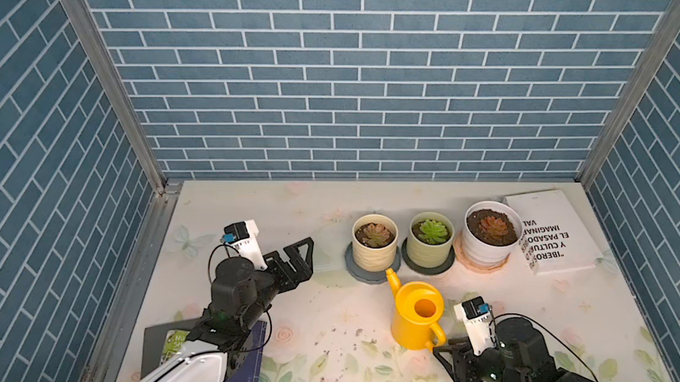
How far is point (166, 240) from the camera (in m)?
1.111
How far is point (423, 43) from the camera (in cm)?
96.4
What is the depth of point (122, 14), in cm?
91.2
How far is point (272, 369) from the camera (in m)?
0.899
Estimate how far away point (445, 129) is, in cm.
114.3
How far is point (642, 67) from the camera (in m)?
0.994
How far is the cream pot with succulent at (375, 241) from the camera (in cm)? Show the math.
Endpoints: (375, 211), (375, 271)
Actual size ~ 13.9 cm
Size in the image = 271 - 211 = 60 px
Focal length ~ 450 px
Depth = focal length * actual size / size in the image = 450 * 13.9 / 60 = 104.2 cm
